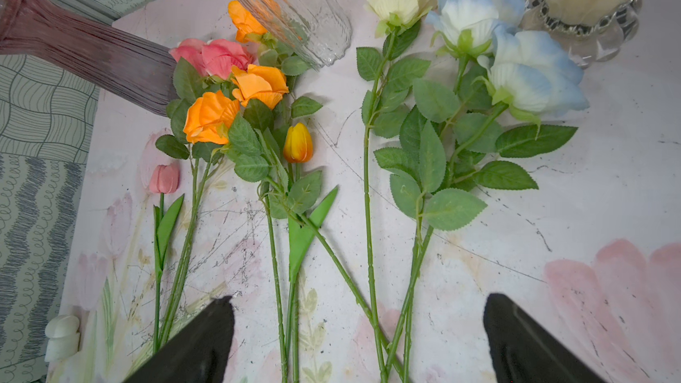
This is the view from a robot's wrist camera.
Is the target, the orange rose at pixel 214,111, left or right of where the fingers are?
left
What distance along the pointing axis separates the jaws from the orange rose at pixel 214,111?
24.8 centimetres
